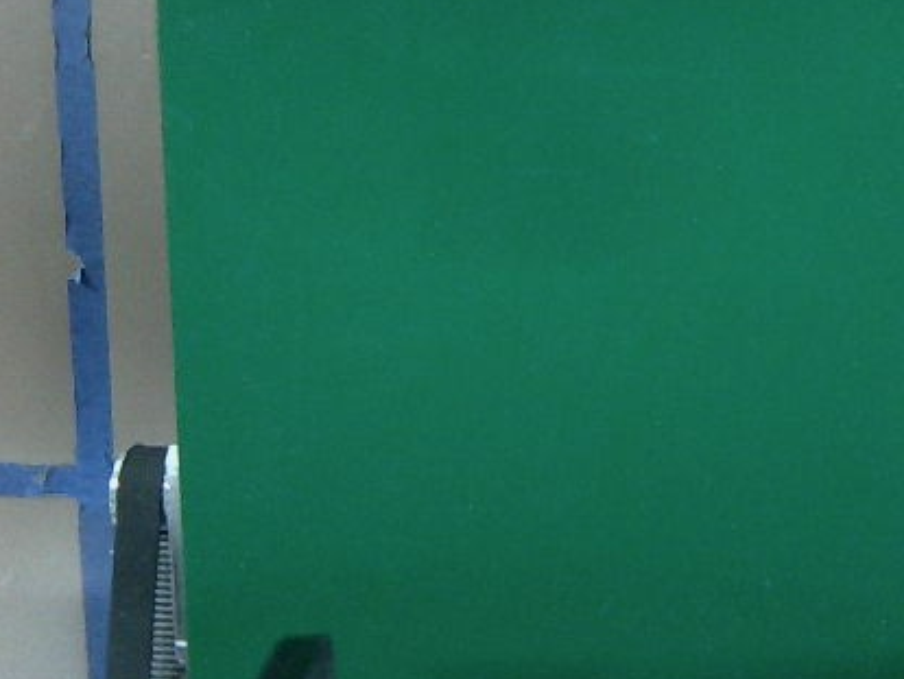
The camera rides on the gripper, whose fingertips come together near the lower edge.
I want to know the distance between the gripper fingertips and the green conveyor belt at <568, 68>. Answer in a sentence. The green conveyor belt at <568, 68> sits 4 in from the gripper's fingertips.
